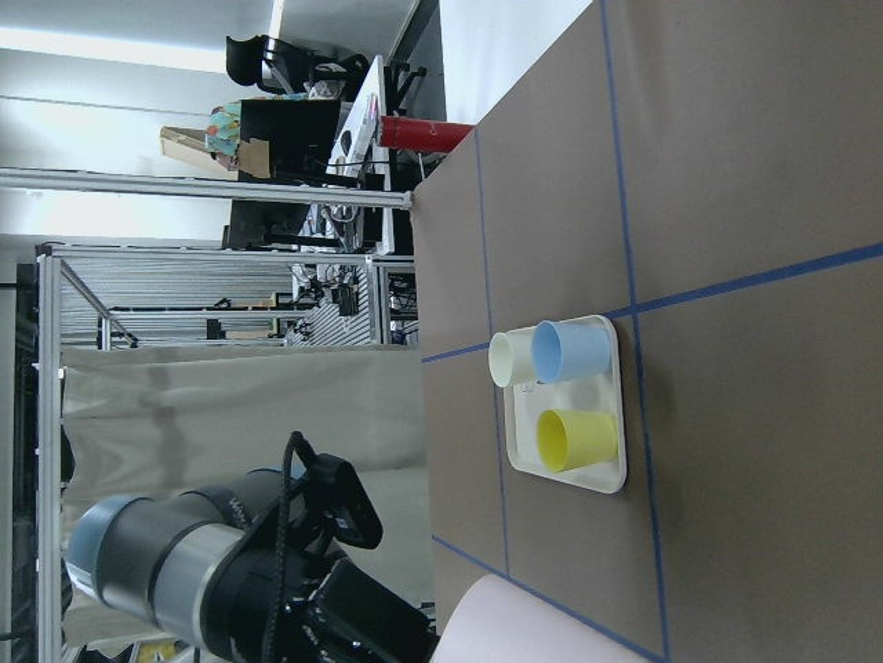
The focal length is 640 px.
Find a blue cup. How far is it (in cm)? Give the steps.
Location: (569, 351)
Endpoints: (531, 351), (610, 351)
Apparent size = 610 - 531 = 79 px
Actual size ~ 9.5 cm
Depth = focal length * actual size / apparent size = 640 * 9.5 / 79 = 77.0 cm
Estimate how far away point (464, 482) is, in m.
1.243
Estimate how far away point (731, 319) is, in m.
0.603
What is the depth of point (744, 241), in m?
0.589
